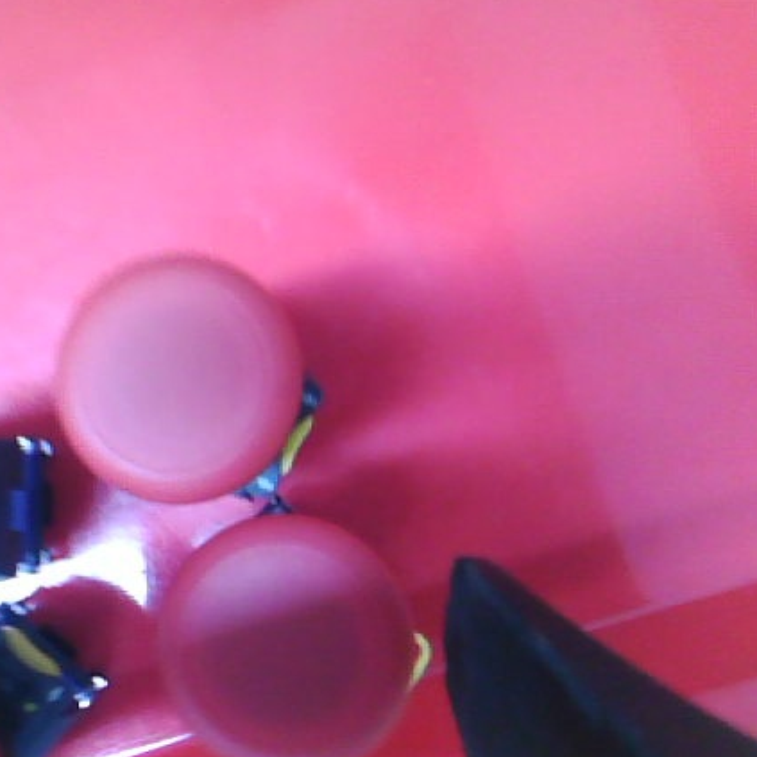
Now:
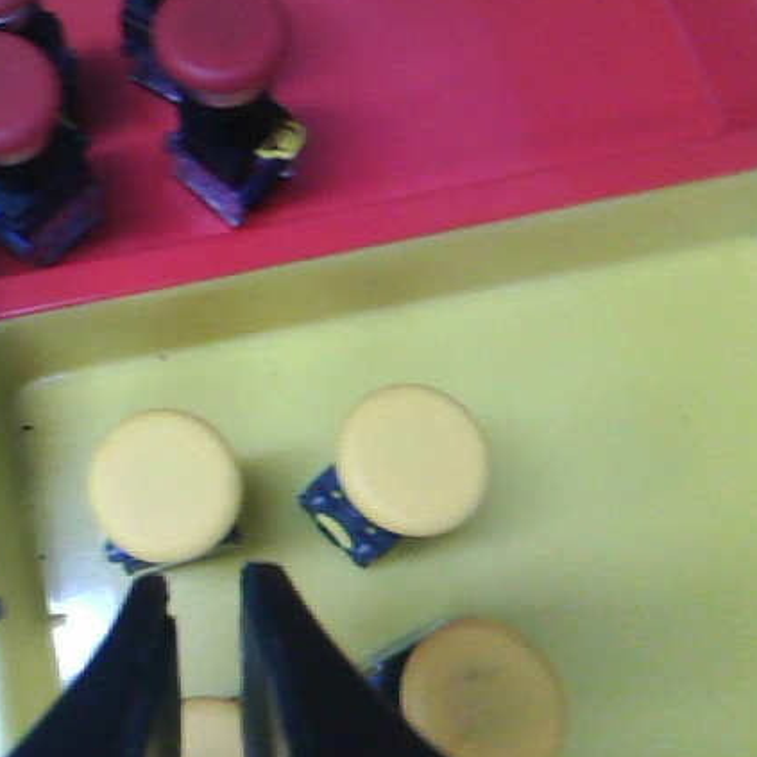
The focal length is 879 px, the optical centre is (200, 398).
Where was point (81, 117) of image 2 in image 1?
[46, 507]
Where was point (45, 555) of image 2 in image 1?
out of view
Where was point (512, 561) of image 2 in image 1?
out of view
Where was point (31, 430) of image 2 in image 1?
out of view
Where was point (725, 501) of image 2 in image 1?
out of view
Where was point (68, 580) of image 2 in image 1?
out of view
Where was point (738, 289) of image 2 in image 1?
out of view
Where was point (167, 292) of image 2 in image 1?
out of view
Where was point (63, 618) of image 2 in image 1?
out of view
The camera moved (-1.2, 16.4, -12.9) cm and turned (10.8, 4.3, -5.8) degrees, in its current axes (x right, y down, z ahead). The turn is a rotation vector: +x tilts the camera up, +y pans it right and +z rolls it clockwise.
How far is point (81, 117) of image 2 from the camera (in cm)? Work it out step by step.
In image 1: (46, 507)
Lens distortion: small
Corrected for the turn = (46, 507) rotated by (-10.8, -4.3, 5.8) degrees = (-51, 664)
Disparity in y = 664 - 117 = 547 px
Pixels from centre = 664 - 398 = 266 px
Depth = (focal length * move down - pixels from centre * move ahead) / disparity = (879 * 16.4 - 266 * (-12.9)) / 547 = (14415.6 - (-3431.4)) / 547 = 17847 / 547 = 32.6 cm
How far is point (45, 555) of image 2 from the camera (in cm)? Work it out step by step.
In image 1: out of view, so can't triangulate
Estimated depth ~ 28.5 cm
